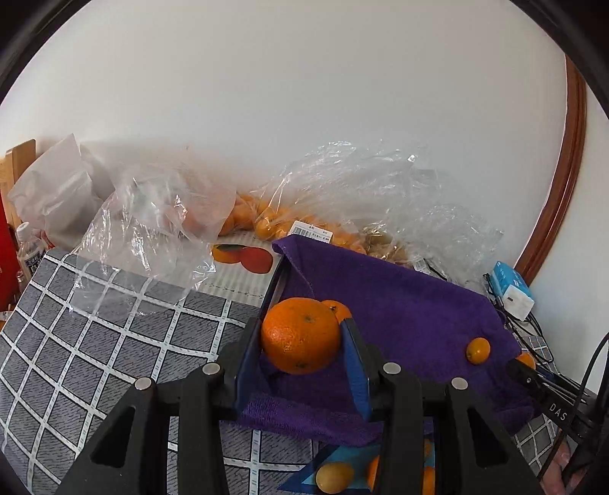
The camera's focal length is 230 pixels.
Question: Quick one: is the large orange near (301, 332) under 1.8 cm wide?
1. No 2. Yes
Answer: 1. No

Question: Which sits closer to the camera, the large orange near (301, 332) or the purple towel near (423, 320), in this frame?
1. the purple towel 2. the large orange
Answer: 2. the large orange

Question: So how far away from us is the smaller orange near (479, 349) in this picture?
1. 10 cm 2. 3 cm 3. 5 cm 4. 20 cm
Answer: 4. 20 cm

